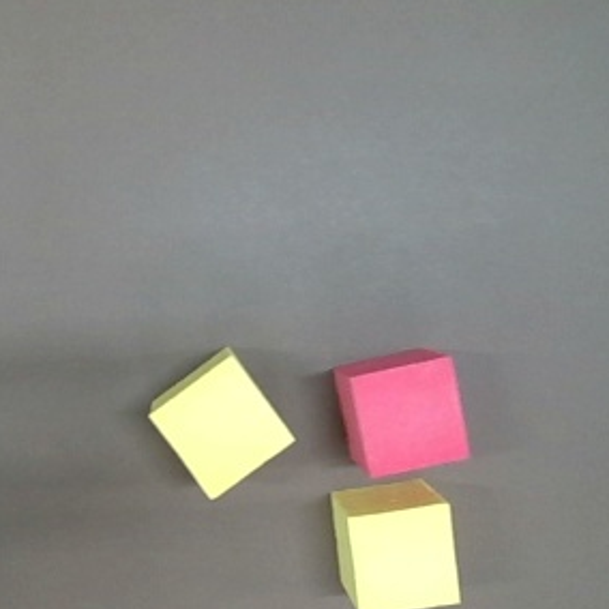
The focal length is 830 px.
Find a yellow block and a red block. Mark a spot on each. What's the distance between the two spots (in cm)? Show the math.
Yellow block: pixel (215, 419), depth ≈ 47.4 cm
Red block: pixel (402, 399), depth ≈ 47.5 cm
Gap across the image ≈ 10.7 cm
Depth gap = 47.5 - 47.4 = 0.1 cm
Straight-line distance = sqrt(gap across the image^2 + depth gap^2) = sqrt(10.7^2 + 0.1^2) = 10.7 cm
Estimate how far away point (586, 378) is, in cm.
53.4
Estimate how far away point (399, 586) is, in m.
0.49
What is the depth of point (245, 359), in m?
0.53
